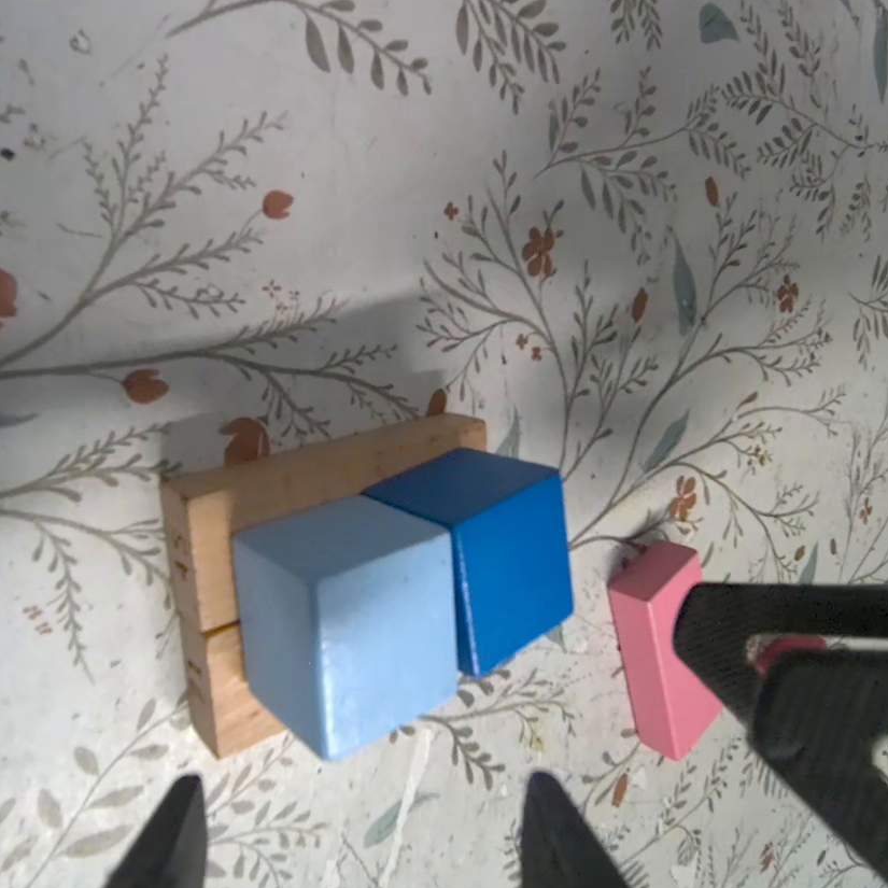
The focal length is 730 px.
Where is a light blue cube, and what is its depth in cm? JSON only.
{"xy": [342, 575], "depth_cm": 11.6}
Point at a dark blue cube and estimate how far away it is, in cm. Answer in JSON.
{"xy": [493, 498], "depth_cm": 13.8}
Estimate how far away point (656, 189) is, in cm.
22.4
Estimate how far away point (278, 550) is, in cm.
12.6
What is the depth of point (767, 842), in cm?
31.5
